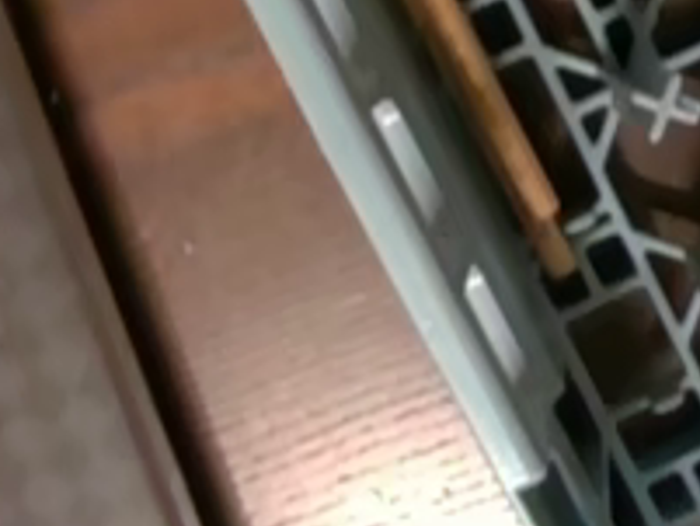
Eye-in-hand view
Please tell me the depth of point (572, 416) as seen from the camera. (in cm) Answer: Roughly 28 cm
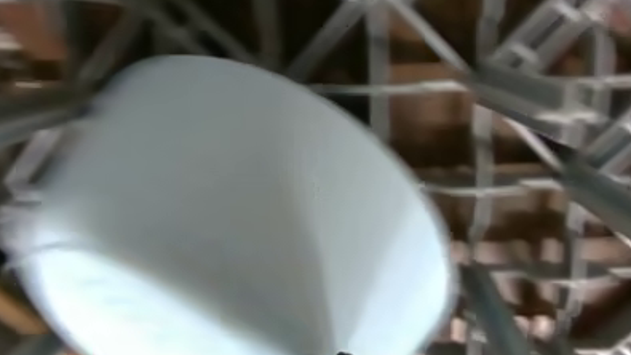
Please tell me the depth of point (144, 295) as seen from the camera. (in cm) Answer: Roughly 11 cm
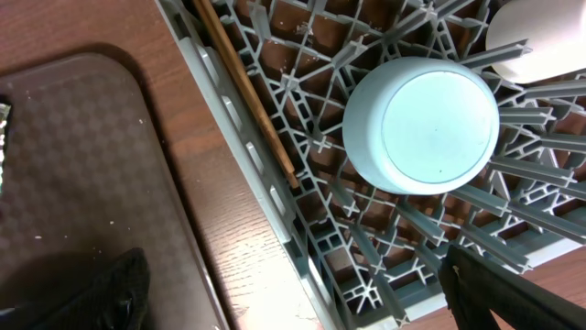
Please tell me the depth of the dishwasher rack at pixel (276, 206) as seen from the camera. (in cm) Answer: Roughly 22 cm
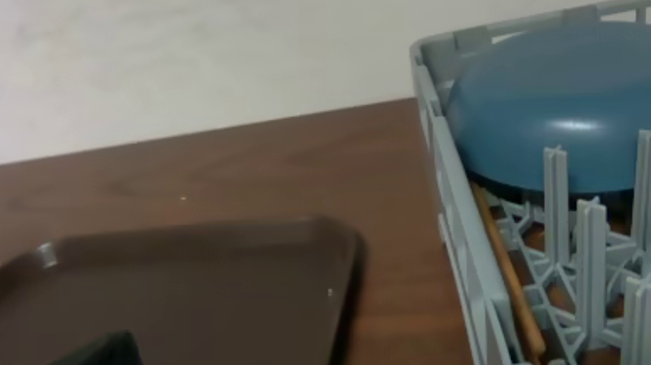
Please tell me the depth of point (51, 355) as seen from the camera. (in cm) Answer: Roughly 39 cm
